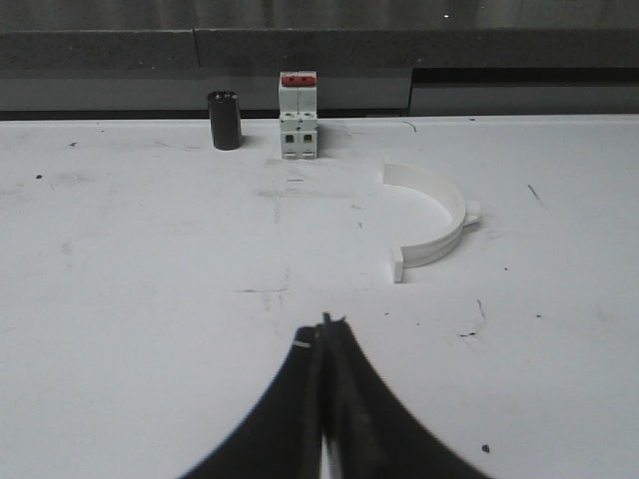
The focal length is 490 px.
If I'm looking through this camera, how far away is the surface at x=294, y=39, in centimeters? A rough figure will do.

50 cm

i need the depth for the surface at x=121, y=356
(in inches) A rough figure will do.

11 in

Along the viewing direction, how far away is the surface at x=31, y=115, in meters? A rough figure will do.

0.55 m

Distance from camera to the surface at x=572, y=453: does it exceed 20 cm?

Yes

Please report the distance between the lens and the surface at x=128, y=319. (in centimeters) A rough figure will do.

31 cm

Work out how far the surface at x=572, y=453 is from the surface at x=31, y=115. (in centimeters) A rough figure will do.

59 cm

